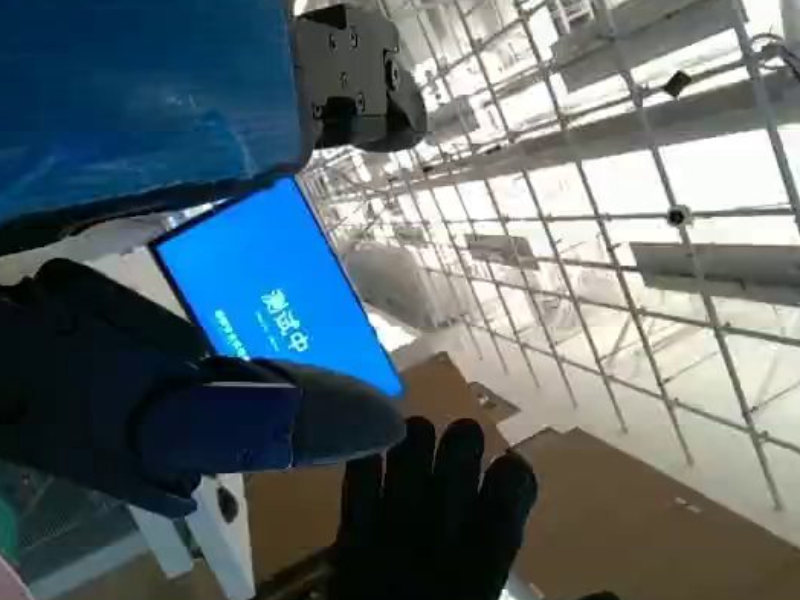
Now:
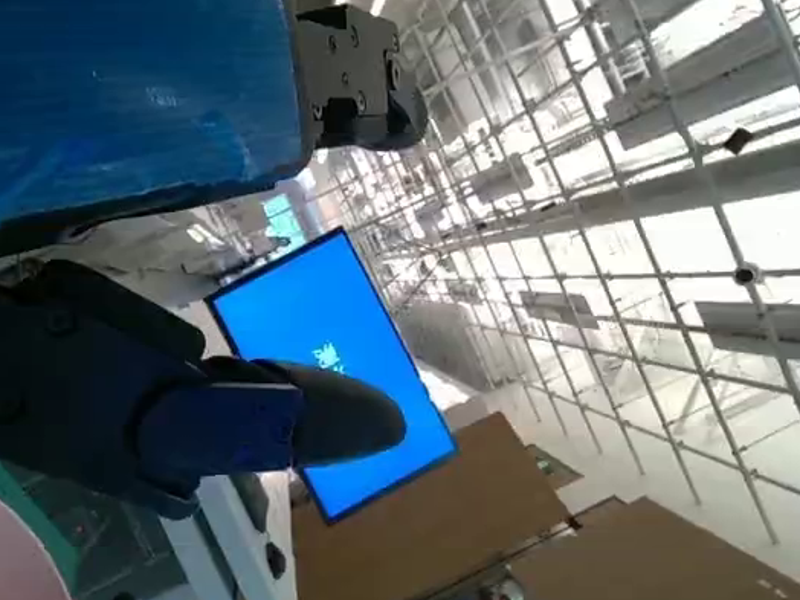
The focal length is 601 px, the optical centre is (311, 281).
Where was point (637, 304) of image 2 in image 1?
[575, 245]
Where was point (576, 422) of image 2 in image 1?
[516, 359]
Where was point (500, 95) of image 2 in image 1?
[447, 34]
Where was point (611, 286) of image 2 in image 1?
[552, 228]
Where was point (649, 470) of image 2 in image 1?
[582, 403]
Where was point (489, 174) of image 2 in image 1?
[435, 117]
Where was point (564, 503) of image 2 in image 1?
[503, 436]
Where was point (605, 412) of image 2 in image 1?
[543, 350]
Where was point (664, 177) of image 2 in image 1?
[606, 120]
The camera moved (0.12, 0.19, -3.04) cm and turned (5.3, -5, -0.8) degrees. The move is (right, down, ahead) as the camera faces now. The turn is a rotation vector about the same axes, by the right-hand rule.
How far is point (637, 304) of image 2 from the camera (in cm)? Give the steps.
Match in image 1: (575, 245)
Lens distortion: small
With the camera's turn undone = (575, 245) rotated by (-5.3, 5, 0.8) degrees = (640, 305)
Parallax in x = 640 − 637 = 3 px, too small to triangulate
Depth ≈ 375.2 cm
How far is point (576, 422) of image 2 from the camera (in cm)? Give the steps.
Match in image 1: (516, 359)
Lens distortion: small
With the camera's turn undone = (516, 359) rotated by (-5.3, 5, 0.8) degrees = (579, 424)
Parallax in x = 579 − 576 = 3 px, too small to triangulate
Depth ≈ 493.5 cm
